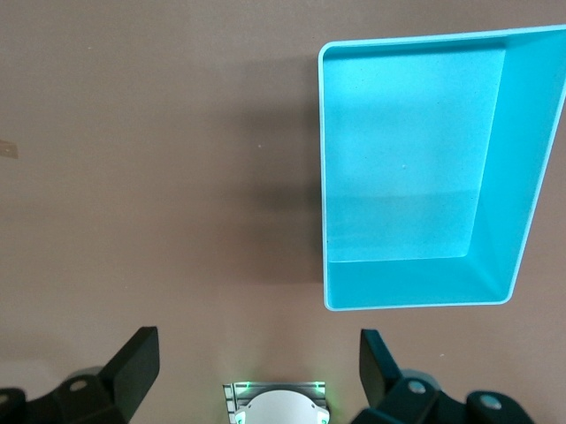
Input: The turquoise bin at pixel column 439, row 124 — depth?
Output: Estimated at 44.2 cm.
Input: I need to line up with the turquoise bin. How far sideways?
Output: Should be 21.3 cm to the right.
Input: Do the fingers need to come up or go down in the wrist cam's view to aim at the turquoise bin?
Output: It's up.
